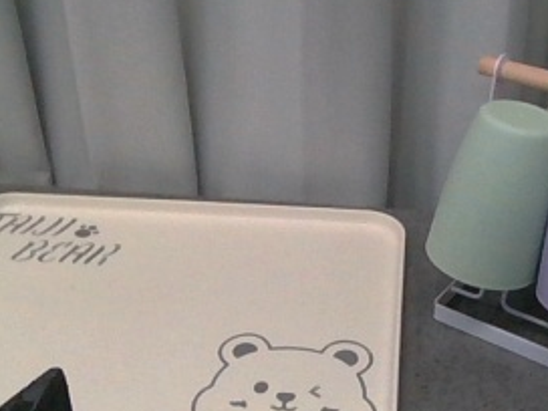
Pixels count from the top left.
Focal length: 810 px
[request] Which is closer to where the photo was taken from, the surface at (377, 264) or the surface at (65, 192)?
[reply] the surface at (377, 264)
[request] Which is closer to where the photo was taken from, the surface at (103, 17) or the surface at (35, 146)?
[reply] the surface at (103, 17)
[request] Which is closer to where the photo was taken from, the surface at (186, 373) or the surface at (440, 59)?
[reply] the surface at (186, 373)
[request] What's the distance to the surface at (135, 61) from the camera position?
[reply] 0.679 m
